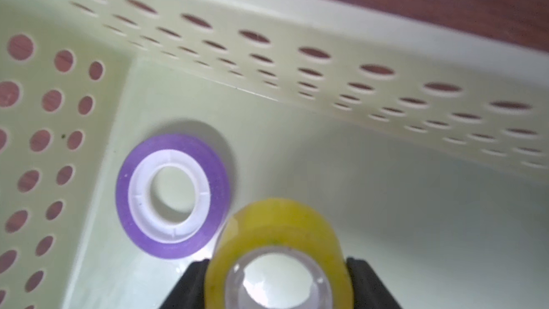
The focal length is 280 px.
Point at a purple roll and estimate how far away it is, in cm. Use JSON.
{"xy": [166, 239], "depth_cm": 13.5}
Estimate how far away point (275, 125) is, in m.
0.139
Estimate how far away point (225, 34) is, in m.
0.084
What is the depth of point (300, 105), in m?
0.135
